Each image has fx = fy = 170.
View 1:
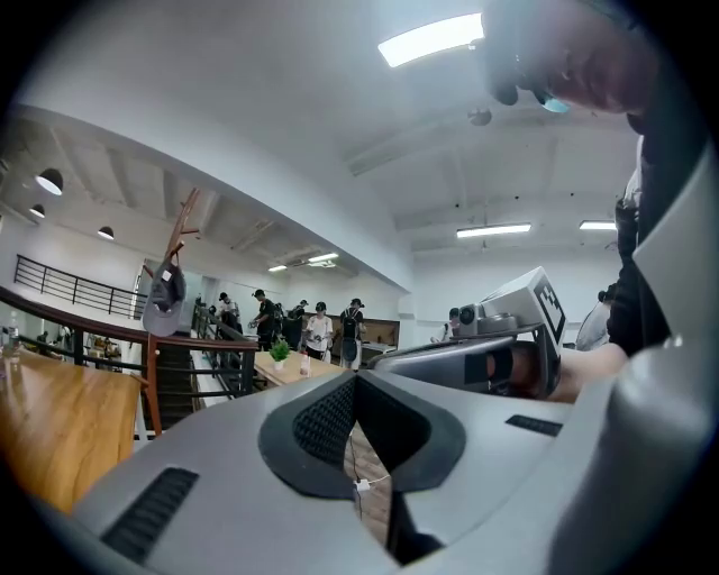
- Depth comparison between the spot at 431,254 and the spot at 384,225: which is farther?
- The spot at 431,254.
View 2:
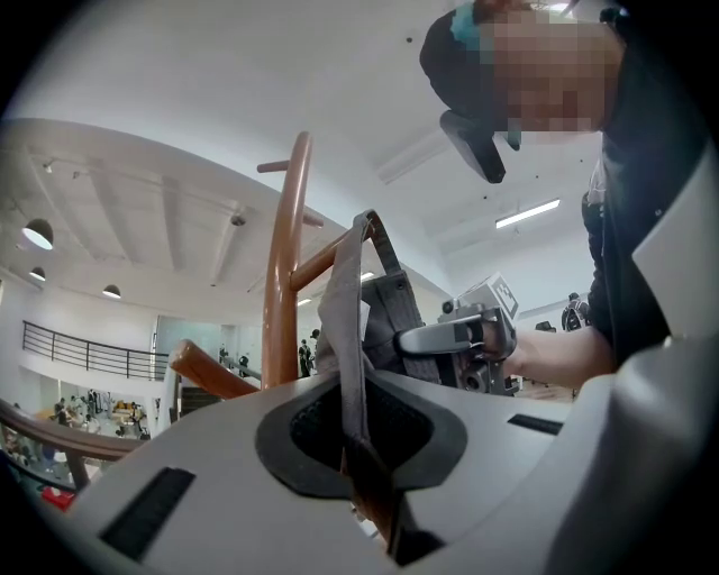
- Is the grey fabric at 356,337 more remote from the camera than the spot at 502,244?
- No.
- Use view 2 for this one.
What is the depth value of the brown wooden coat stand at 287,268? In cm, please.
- Approximately 15 centimetres.
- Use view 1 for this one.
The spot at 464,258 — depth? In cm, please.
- Approximately 351 centimetres.
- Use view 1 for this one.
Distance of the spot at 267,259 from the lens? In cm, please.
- Approximately 535 centimetres.
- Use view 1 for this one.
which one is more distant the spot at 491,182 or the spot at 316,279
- The spot at 316,279.
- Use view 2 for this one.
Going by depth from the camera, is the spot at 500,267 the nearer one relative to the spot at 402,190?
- No.
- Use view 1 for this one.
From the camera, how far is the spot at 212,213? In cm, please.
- Approximately 325 centimetres.
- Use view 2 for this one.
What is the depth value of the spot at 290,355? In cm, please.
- Approximately 12 centimetres.
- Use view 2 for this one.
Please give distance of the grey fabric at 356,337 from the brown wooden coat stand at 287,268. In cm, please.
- Approximately 9 centimetres.
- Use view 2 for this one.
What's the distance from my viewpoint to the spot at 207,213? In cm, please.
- Approximately 205 centimetres.
